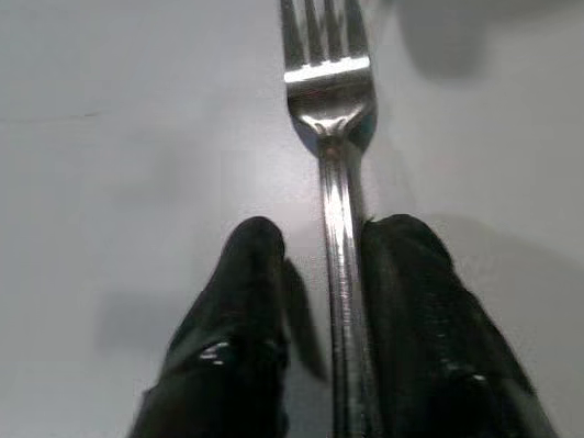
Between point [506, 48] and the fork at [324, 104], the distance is 2.1 inches.
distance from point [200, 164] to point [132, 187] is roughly 0.8 inches
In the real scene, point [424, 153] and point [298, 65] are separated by 1.6 inches, point to point.
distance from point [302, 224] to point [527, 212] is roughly 2.1 inches
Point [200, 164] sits 4.9 inches from the camera.
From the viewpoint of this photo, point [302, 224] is 4.5 inches away.
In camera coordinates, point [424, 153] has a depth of 4.5 inches.
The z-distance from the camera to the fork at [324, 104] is 4.4 inches.
